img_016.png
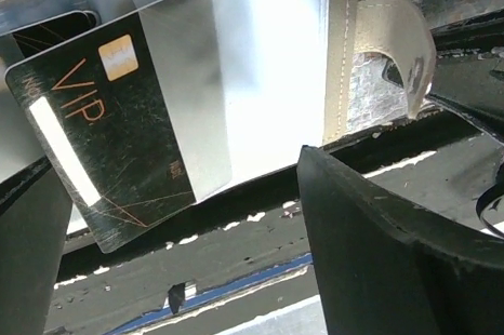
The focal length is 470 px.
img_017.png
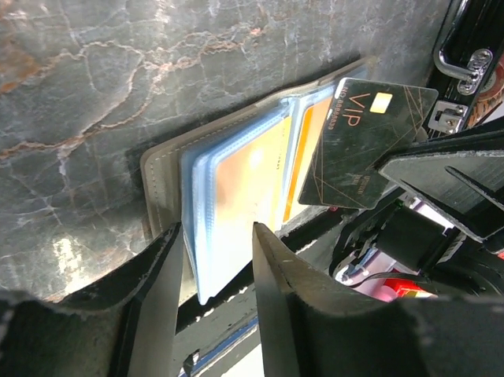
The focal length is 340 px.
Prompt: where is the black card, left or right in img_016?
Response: left

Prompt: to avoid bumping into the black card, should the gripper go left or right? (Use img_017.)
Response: left

